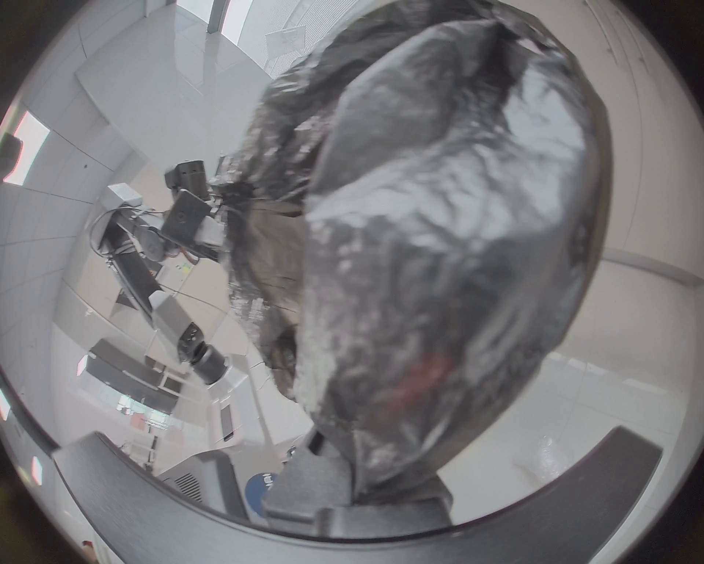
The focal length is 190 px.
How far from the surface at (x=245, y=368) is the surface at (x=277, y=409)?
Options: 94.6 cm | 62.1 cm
62.1 cm
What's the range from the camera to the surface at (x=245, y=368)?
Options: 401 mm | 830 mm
401 mm
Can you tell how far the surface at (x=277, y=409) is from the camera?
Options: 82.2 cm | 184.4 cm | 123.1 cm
82.2 cm
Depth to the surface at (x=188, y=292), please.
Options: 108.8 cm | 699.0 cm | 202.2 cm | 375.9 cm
202.2 cm
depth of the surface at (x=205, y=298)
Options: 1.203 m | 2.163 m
2.163 m
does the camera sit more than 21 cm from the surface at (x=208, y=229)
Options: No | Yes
No
